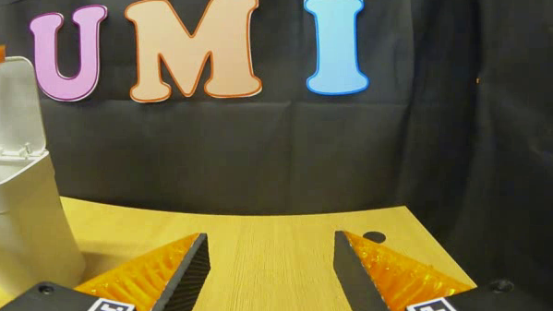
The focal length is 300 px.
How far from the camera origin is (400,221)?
760 millimetres

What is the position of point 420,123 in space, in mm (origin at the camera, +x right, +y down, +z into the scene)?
(407, -97, 784)

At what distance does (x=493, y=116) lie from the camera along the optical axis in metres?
0.758

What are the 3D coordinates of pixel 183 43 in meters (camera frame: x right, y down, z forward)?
(-0.237, -0.319, 0.697)

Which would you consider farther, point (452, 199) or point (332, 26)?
point (452, 199)

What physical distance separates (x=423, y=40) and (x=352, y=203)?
56.2cm

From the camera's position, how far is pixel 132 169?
794 mm

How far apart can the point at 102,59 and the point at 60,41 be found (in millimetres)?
185

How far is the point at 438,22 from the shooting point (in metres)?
0.704

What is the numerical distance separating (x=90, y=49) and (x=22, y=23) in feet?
1.030

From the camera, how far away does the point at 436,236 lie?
0.914 metres

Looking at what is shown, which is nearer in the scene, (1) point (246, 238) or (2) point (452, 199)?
(1) point (246, 238)

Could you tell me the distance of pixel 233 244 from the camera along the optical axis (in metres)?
0.670

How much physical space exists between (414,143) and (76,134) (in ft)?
3.231

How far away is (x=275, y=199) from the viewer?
2.731ft

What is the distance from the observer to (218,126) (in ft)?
2.510

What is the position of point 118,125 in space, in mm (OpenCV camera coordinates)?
(-435, -86, 755)

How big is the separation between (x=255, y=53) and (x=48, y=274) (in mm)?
708

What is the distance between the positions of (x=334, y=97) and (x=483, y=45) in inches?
22.01

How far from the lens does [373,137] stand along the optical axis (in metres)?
0.788
